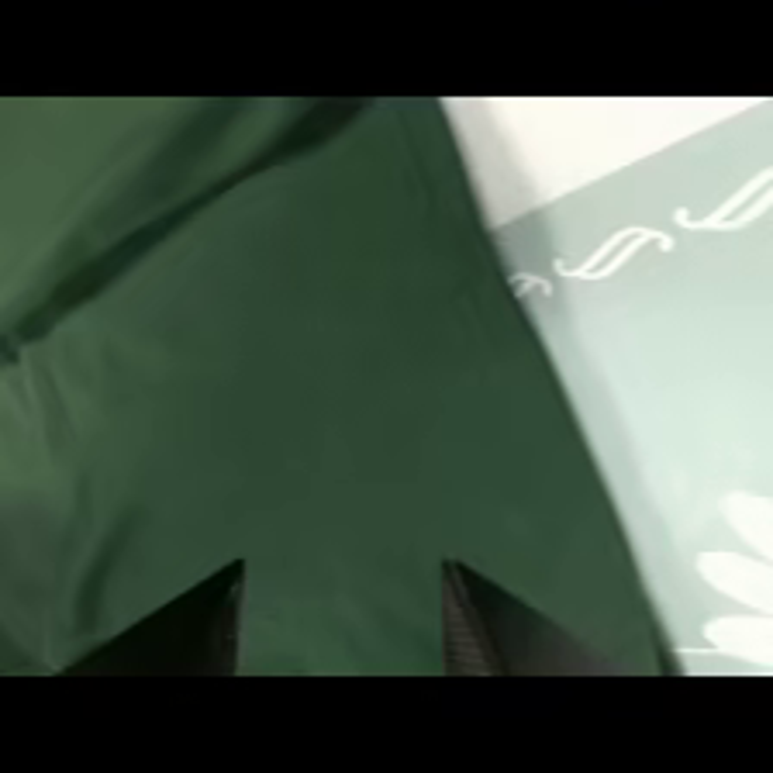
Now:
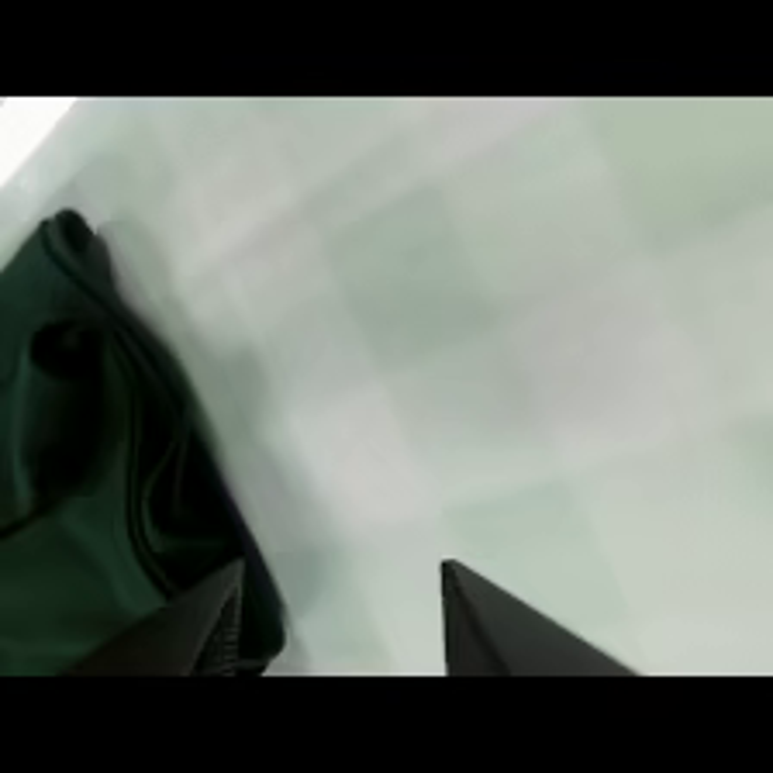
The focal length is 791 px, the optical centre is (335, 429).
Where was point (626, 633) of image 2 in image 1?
out of view
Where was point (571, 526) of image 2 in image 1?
out of view
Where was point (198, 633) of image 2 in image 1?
on the gripper
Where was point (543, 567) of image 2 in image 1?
out of view
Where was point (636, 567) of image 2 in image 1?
out of view
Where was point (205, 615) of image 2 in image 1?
on the gripper
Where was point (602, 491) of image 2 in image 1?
out of view
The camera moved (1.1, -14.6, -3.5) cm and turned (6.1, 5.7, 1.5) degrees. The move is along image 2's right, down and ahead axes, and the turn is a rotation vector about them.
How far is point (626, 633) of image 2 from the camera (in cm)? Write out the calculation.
In image 1: out of view, so can't triangulate
Depth ≈ 21.2 cm
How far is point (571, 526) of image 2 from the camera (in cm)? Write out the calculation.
In image 1: out of view, so can't triangulate
Depth ≈ 21.4 cm
